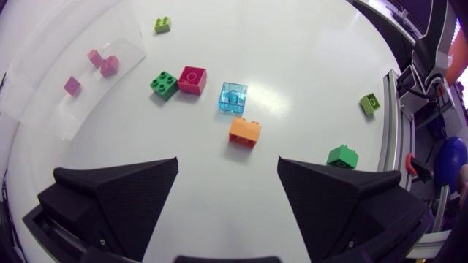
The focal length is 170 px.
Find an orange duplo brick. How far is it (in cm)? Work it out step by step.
Pixel: (244, 131)
Edges: (231, 127), (258, 136)
Size in pixels = √((258 − 231)² + (136 − 127)²) = 28 px
Physical size ≈ 3.0 cm
Depth = focal length × physical size ÷ size in pixels = 170 × 3.0 ÷ 28 = 18.2 cm
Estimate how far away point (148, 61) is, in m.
0.262
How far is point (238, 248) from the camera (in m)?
0.149
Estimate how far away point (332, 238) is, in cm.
4.3
